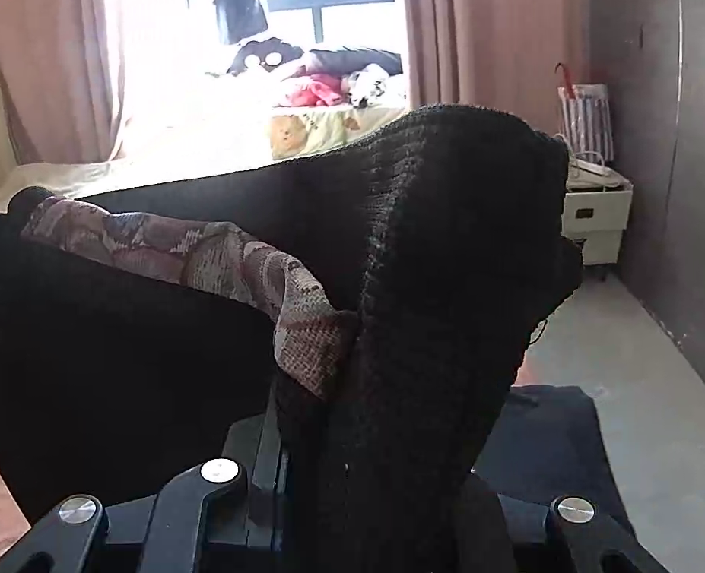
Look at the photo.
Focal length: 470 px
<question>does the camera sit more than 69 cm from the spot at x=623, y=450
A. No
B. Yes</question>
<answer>B.</answer>
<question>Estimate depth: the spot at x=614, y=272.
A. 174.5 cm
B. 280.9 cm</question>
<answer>A.</answer>
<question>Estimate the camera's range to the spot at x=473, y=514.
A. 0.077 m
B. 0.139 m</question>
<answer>A.</answer>
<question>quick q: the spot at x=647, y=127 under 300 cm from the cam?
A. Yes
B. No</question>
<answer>A.</answer>
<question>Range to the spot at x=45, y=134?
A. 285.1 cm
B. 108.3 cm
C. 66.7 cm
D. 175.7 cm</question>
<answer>D.</answer>
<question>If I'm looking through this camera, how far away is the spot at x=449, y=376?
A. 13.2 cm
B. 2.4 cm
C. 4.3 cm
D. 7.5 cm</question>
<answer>D.</answer>
